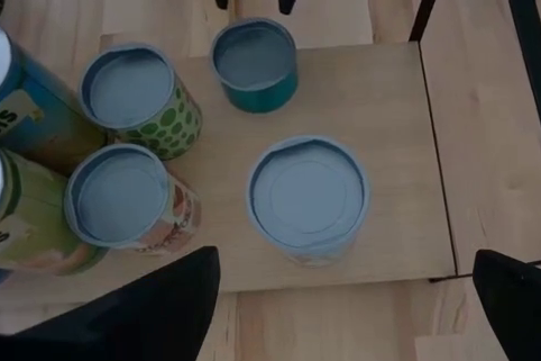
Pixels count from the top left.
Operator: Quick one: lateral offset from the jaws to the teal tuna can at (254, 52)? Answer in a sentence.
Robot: The lateral move that lines the hand up with the teal tuna can at (254, 52) is 6.2 cm left.
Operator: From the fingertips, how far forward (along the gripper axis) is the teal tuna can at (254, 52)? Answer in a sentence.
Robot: In the gripper's forward direction, the gap from the tips to the teal tuna can at (254, 52) measures 19.5 cm.
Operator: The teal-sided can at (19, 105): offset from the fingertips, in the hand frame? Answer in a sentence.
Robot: The end effector reaches the teal-sided can at (19, 105) with its fingertips after moving 18.3 cm left, 3.9 cm up and 11.5 cm forward.
